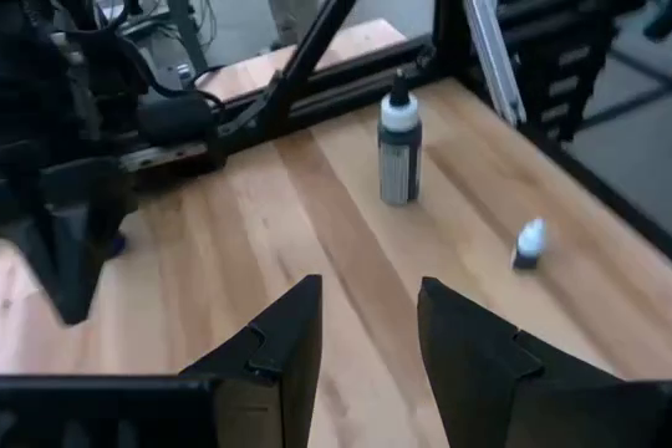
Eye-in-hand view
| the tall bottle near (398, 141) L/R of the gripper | right |
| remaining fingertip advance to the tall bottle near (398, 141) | 0.22 metres |
